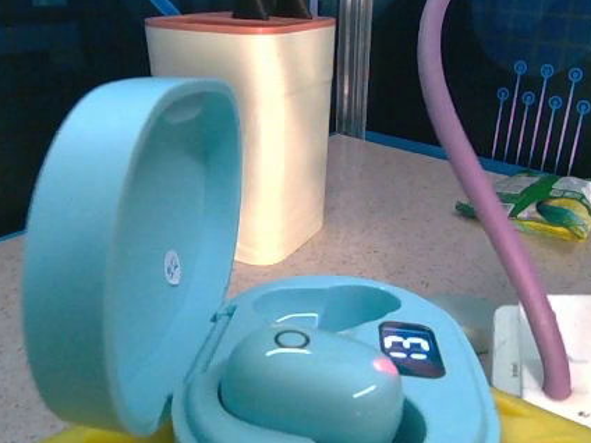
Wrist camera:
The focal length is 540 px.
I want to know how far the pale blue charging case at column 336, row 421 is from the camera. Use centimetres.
In this image, the depth of the pale blue charging case at column 336, row 421 is roughly 5.6 centimetres.
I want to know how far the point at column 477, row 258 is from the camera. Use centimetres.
In this image, the depth of the point at column 477, row 258 is roughly 49.5 centimetres.
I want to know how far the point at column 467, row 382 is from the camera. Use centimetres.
In this image, the depth of the point at column 467, row 382 is roughly 6.8 centimetres.
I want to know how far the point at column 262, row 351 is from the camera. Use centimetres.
In this image, the depth of the point at column 262, row 351 is roughly 6.1 centimetres.
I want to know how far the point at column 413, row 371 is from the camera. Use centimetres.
In this image, the depth of the point at column 413, row 371 is roughly 7.0 centimetres.
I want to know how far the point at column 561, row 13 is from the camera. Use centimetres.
In this image, the depth of the point at column 561, row 13 is roughly 66.0 centimetres.
